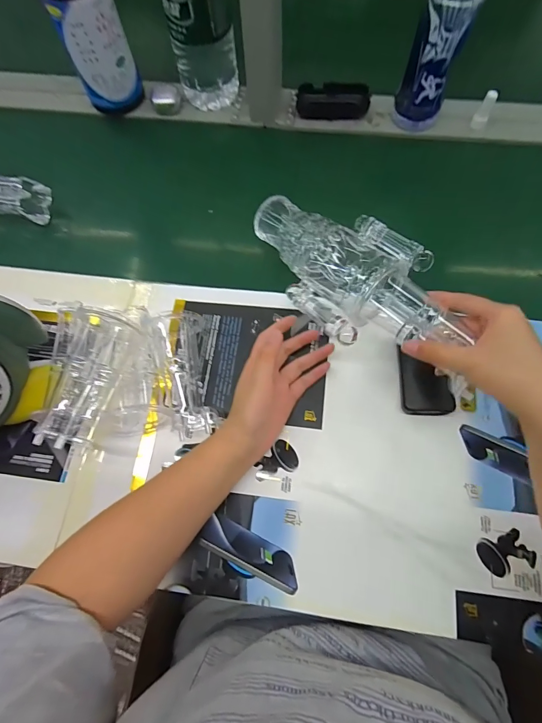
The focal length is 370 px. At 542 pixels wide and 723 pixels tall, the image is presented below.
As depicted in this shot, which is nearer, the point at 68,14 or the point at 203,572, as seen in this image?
the point at 203,572

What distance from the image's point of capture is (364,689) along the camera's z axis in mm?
259

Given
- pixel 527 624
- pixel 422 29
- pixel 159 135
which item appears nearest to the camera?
pixel 527 624

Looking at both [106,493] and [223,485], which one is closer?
[223,485]

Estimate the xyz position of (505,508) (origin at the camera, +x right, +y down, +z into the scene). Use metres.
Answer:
(0.239, 0.150, 0.373)

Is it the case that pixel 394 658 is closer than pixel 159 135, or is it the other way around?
pixel 394 658

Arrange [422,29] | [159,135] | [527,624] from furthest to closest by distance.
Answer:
[159,135], [422,29], [527,624]

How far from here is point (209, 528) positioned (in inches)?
14.76

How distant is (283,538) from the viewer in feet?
1.214

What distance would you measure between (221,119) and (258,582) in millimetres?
655

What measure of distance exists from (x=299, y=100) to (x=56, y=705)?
726 millimetres

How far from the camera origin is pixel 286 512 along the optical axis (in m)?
0.377

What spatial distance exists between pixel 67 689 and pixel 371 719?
19.8 centimetres

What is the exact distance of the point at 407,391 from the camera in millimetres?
405

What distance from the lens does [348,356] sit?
424 millimetres

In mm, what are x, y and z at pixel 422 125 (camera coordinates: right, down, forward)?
(233, -361, 561)

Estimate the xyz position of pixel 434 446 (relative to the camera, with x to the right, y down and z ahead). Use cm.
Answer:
(17.3, 9.1, 38.9)

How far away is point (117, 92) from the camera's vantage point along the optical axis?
21.79 inches

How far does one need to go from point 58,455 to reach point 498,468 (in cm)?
47.6

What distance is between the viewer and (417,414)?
0.401 metres

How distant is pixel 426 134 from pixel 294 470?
0.558 metres

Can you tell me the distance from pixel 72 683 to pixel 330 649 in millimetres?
219

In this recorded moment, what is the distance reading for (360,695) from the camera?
10.02 inches
